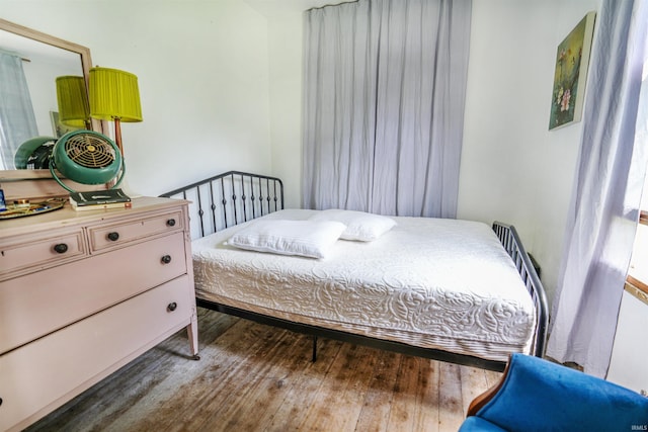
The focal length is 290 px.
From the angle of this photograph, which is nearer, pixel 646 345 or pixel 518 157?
pixel 646 345

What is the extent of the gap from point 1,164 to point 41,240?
0.57 m

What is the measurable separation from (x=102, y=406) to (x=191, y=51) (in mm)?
2282

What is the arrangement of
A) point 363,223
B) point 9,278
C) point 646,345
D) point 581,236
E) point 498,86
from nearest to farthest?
1. point 9,278
2. point 646,345
3. point 581,236
4. point 363,223
5. point 498,86

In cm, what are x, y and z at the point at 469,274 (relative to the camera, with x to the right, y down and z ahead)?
(68, 28, 135)

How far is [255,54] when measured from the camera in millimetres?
2875

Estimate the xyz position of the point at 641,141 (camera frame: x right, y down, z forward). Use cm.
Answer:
(130, -31, 118)

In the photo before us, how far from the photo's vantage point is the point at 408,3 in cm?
249

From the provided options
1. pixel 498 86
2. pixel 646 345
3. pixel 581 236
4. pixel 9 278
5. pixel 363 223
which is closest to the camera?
pixel 9 278

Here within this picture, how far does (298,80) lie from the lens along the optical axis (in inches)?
119

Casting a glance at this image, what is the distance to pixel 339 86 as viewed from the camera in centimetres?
279

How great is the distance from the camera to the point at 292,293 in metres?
1.47

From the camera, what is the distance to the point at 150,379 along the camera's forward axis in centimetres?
154

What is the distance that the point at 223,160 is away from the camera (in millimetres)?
2549

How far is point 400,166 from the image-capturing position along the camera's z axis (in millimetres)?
2674

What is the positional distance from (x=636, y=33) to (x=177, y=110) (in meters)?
2.52

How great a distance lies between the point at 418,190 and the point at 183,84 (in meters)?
2.13

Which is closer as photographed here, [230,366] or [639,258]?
[639,258]

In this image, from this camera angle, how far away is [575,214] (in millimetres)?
1519

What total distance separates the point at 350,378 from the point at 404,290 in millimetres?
657

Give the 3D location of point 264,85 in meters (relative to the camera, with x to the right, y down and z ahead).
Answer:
(-0.63, -1.39, 3.06)

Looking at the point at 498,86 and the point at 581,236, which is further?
the point at 498,86

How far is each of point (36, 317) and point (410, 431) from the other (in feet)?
4.99
